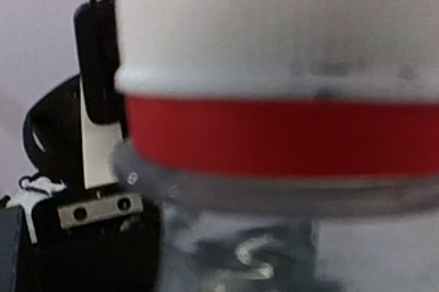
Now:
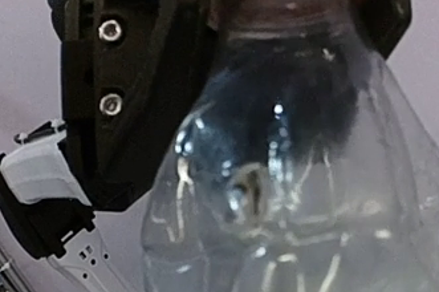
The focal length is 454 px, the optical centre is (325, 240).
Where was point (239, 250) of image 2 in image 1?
moved
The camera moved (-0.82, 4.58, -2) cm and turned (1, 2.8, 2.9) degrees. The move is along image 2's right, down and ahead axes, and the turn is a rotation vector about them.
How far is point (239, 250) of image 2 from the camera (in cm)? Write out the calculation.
In image 1: it moved, so can't triangulate
Estimated depth ≈ 6.0 cm
